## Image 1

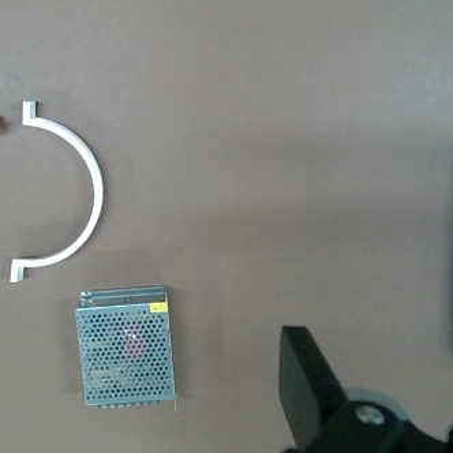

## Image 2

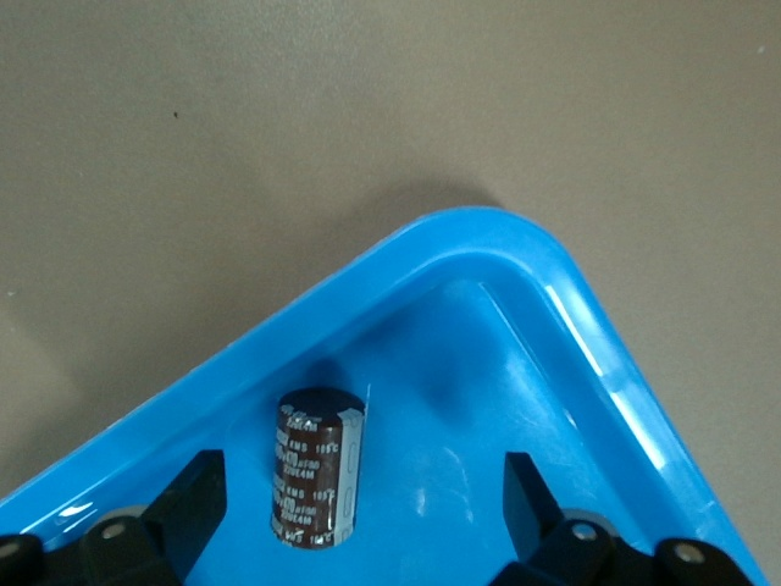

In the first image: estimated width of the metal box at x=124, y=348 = 10.0 cm
